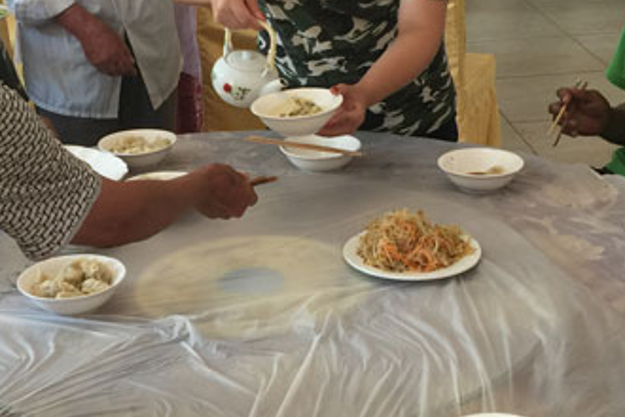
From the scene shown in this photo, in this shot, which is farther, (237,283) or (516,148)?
(516,148)

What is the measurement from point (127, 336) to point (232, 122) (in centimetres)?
205

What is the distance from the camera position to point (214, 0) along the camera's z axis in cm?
203

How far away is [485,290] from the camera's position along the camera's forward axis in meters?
1.62

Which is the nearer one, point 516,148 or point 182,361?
point 182,361

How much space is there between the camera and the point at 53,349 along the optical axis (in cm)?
150

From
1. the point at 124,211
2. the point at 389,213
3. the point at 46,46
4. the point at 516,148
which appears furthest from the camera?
the point at 516,148

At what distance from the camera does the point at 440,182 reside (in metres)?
2.05

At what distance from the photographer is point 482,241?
1775 mm

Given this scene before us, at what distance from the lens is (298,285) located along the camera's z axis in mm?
1660

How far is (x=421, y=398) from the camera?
1.38 meters

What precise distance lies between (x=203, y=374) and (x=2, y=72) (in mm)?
1286

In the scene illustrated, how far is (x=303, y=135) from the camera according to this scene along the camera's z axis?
204cm

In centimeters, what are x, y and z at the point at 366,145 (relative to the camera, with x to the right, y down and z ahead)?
(11, -13, 224)

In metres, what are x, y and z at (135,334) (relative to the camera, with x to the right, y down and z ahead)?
(-0.24, 0.17, 1.52)

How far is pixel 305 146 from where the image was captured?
6.92 ft

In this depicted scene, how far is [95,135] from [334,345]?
1.43m

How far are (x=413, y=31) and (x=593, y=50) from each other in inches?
148

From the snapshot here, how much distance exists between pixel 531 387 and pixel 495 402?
0.06 m

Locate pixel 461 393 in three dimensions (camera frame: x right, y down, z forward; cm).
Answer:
(18, 23, 139)

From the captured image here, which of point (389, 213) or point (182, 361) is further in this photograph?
point (389, 213)

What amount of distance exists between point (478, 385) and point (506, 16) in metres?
5.10

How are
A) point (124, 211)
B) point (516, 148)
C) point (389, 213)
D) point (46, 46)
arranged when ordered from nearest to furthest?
point (124, 211) < point (389, 213) < point (46, 46) < point (516, 148)
